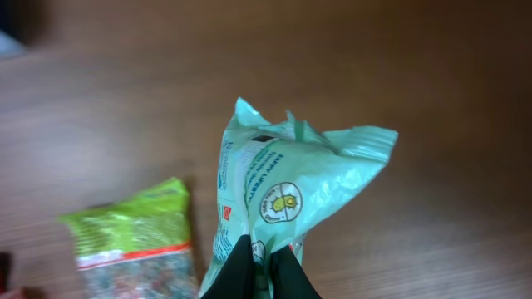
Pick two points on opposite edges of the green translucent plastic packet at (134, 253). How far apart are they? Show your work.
Physical size: about 12.9 cm
Endpoints: (81, 272), (190, 235)
Size in the image = sqrt((190 - 81)^2 + (272 - 235)^2) = 115 px
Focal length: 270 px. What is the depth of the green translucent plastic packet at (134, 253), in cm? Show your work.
Distance from the camera = focal length * physical size / size in the image = 270 * 12.9 / 115 = 30.3 cm
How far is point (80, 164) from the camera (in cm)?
33.0
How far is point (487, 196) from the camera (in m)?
0.335
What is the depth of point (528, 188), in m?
0.335
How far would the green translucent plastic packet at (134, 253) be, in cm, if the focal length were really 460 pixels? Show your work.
Distance from the camera = focal length * physical size / size in the image = 460 * 12.9 / 115 = 51.6 cm
